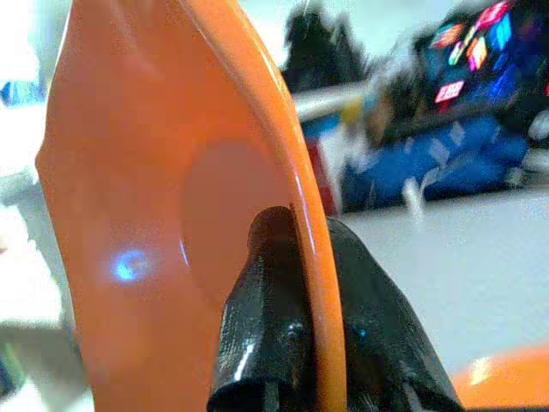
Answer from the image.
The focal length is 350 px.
Give me the range from the camera to the spot at (94, 200). Answer in a sentence.
From where the picture was taken, the spot at (94, 200) is about 17.1 cm away.
Give me the range from the camera to the spot at (208, 171). Answer in a sentence.
From where the picture was taken, the spot at (208, 171) is about 13.7 cm away.
Give me the range from the camera to the spot at (124, 263). Answer in a sentence.
From where the picture was taken, the spot at (124, 263) is about 17.4 cm away.
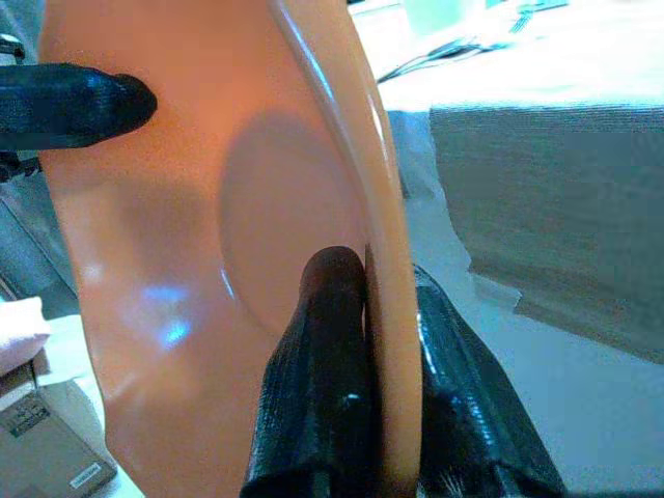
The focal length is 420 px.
Give me the range from the camera to the spot at (116, 261). Answer in a sentence.
From where the picture was taken, the spot at (116, 261) is about 18.8 cm away.
Give me the range from the camera to the spot at (233, 202). Answer in a sentence.
From where the picture was taken, the spot at (233, 202) is about 16.0 cm away.
Give me the range from the camera to the spot at (530, 286). Answer in a sentence.
From where the picture was taken, the spot at (530, 286) is about 32.4 cm away.
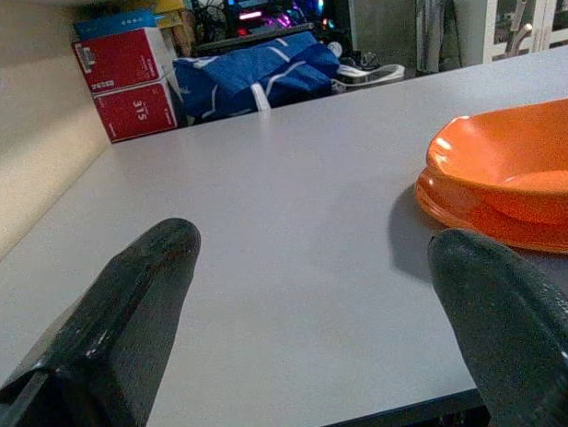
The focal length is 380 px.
Give me the range from the camera to the spot at (323, 361). Answer in a sentence.
From where the picture was taken, the spot at (323, 361) is about 21.2 cm away.
Give me the range from the camera to the spot at (309, 326). Answer in a sentence.
From where the picture was taken, the spot at (309, 326) is about 23.6 cm away.
Give me the range from the camera to the spot at (322, 337). Answer in a sentence.
From where the picture was taken, the spot at (322, 337) is about 22.8 cm away.
